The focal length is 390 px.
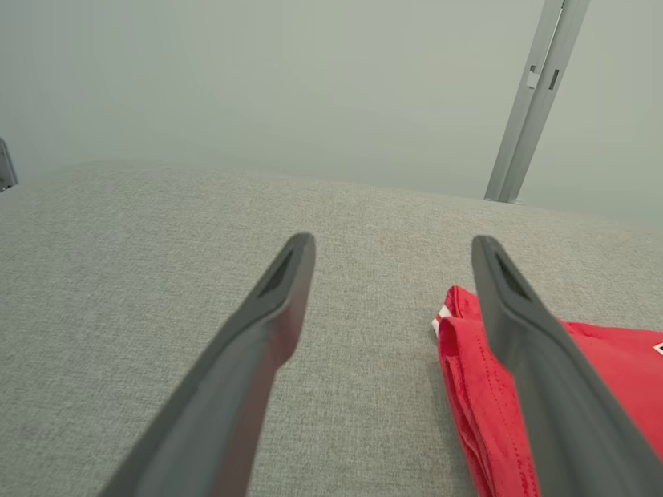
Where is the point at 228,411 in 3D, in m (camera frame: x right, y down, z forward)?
(-0.017, 0.026, 0.067)

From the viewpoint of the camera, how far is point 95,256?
31.0 centimetres

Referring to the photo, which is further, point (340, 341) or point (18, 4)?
point (18, 4)

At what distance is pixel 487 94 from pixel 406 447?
646mm

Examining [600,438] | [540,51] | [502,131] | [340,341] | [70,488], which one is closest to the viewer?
[600,438]

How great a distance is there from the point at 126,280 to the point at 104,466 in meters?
0.13

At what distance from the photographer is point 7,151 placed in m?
0.82

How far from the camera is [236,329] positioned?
7.8 centimetres

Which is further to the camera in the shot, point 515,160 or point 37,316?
point 515,160

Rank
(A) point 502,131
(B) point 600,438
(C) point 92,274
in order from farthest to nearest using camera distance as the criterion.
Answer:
(A) point 502,131 > (C) point 92,274 > (B) point 600,438

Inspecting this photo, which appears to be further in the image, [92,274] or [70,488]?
[92,274]

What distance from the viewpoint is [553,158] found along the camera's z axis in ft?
2.36

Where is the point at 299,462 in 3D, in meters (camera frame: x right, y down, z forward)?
(-0.015, 0.104, 0.196)

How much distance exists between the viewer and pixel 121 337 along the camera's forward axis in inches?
9.78

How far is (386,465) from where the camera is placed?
0.643 ft

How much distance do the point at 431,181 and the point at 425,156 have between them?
2.17 inches

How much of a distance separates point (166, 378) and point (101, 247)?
0.14m

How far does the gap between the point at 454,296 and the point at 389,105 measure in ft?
1.73

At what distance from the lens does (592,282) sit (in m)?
0.32

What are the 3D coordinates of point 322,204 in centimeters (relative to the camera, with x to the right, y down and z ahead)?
(-0.8, -4.7, 40.7)

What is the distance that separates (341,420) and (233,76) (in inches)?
25.54

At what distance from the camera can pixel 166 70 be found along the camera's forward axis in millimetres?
699

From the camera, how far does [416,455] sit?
0.655 feet
